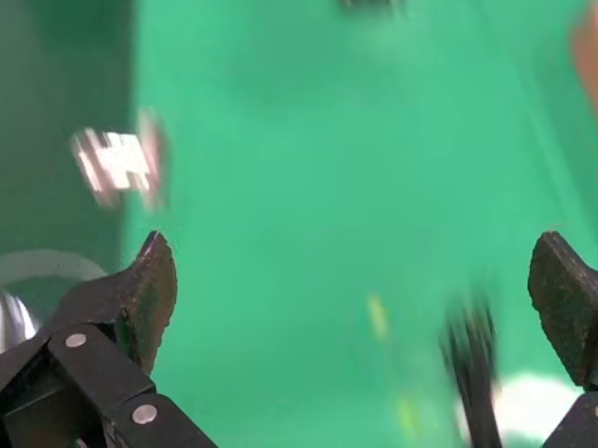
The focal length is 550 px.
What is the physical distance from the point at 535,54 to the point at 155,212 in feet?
1.244

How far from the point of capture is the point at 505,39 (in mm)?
520

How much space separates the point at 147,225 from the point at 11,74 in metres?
0.200

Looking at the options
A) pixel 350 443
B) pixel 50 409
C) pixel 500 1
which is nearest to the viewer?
pixel 50 409

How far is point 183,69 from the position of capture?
487 millimetres

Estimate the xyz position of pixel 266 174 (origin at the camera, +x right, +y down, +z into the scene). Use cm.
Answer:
(-2.6, -3.9, 43.6)

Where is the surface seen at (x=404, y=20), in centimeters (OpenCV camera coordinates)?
(10.3, -19.9, 52.9)

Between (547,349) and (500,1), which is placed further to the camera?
(500,1)

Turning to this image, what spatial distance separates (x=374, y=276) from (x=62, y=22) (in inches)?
14.68

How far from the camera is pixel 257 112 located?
1.529 feet

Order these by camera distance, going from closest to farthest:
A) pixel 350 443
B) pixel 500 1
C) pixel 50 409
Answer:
pixel 50 409 → pixel 350 443 → pixel 500 1

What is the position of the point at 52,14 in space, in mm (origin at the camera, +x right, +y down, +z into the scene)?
(-231, -197, 515)

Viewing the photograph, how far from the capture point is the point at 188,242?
1.332ft

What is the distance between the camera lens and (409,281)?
1.302ft

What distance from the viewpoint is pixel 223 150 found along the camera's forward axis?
1.465 feet

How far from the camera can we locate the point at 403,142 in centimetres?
45.6

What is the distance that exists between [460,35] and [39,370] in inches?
20.10

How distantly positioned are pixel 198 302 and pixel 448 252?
0.612 feet

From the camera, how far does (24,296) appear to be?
383mm

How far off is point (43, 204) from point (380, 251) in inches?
10.07

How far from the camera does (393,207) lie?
426 mm
